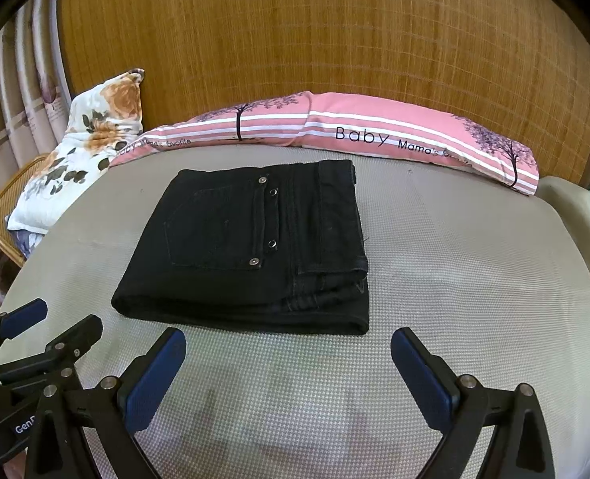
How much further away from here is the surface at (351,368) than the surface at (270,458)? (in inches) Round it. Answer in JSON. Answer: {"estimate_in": 2}
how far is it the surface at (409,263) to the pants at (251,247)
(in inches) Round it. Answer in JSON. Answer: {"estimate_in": 7}
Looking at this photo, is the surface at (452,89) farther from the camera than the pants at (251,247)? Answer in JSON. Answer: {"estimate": true}
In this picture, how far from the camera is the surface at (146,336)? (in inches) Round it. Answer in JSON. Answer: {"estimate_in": 8}
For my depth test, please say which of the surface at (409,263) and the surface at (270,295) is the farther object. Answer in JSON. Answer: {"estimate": "surface at (409,263)"}
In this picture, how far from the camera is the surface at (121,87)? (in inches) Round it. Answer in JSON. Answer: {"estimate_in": 20}
